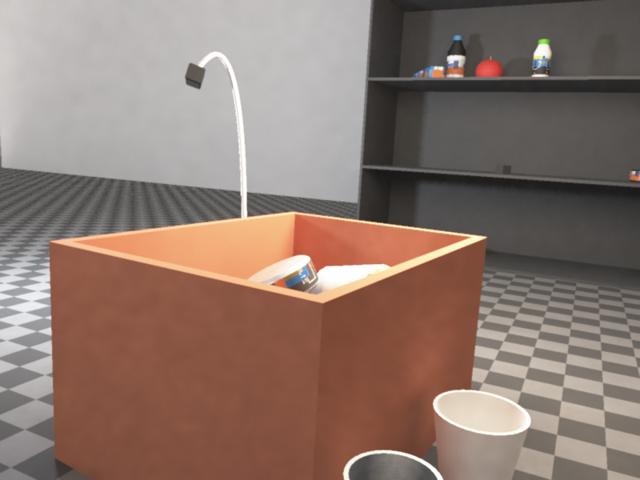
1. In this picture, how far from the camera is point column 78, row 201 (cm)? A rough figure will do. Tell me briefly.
About 269 cm from the camera.
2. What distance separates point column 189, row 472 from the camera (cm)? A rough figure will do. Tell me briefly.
Maybe 44 cm.
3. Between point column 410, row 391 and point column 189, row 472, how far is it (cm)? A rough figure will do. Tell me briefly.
Approximately 21 cm.
